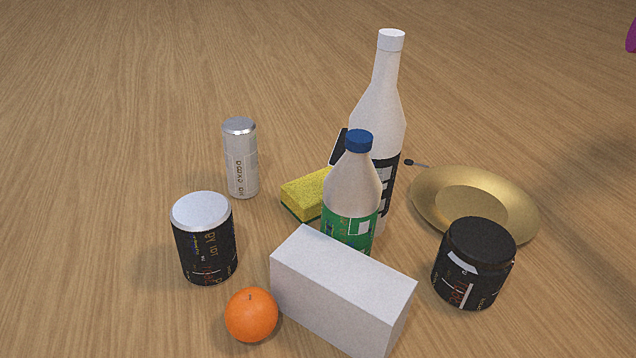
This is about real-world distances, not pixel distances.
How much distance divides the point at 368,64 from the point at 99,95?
2.419 feet

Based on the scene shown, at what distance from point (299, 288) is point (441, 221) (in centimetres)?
29.4

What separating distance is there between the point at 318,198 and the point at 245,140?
0.14m

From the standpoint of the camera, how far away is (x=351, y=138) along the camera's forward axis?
41.5 cm

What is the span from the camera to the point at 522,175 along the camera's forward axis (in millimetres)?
757

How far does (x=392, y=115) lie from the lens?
1.590ft

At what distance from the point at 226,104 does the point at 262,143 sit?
192 mm

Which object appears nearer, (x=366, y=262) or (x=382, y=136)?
(x=366, y=262)

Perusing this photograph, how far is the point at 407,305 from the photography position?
41.6cm

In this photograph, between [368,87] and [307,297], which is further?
[368,87]

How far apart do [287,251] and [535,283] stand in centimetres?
36.3

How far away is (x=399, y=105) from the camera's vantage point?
19.31 inches

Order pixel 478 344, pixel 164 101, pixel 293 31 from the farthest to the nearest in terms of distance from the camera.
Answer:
pixel 293 31 → pixel 164 101 → pixel 478 344

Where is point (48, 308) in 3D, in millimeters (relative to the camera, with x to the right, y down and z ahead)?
(-333, 160, 482)

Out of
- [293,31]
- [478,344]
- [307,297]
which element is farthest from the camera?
[293,31]

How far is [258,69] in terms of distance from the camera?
1111 millimetres

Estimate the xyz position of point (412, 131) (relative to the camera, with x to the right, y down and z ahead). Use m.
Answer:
(0.212, -0.105, 0.872)

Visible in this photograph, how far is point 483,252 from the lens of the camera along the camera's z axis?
1.518 ft

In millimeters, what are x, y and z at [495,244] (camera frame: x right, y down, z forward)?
(216, 80, 474)

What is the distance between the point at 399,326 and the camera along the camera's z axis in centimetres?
43.6

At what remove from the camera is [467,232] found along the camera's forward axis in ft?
1.60

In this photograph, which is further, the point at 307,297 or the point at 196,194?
the point at 196,194

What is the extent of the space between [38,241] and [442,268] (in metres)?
0.57
